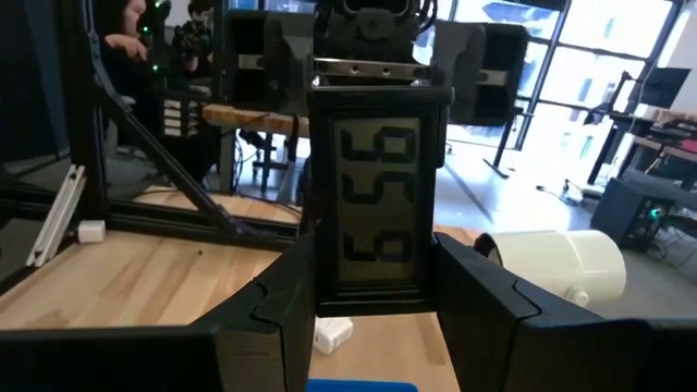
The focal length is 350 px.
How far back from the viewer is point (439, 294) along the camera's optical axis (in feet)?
0.309

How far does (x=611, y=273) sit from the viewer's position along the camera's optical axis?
1.384ft

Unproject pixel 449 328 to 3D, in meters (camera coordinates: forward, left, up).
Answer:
(0.088, -0.026, -0.034)

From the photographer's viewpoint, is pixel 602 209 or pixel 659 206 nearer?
pixel 659 206

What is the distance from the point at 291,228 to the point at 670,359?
61.7cm

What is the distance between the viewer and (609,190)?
114.30 inches

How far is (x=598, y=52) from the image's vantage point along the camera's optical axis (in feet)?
12.914

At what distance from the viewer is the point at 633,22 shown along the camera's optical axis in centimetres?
379.7

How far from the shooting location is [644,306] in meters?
2.056

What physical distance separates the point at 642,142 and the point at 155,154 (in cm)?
369.7

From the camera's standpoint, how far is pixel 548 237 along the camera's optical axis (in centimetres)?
44.2

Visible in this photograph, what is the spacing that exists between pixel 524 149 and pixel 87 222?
4.679m

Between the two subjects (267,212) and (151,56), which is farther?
(151,56)

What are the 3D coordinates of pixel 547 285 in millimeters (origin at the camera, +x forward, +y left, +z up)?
(416, -236, -110)

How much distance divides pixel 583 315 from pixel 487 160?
4.717 m

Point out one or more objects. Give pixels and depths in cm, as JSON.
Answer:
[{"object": "flat digital clock", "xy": [379, 207], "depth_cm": 9.1}]

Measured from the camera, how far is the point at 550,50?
401.7 cm

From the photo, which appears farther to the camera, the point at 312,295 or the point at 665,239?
the point at 665,239
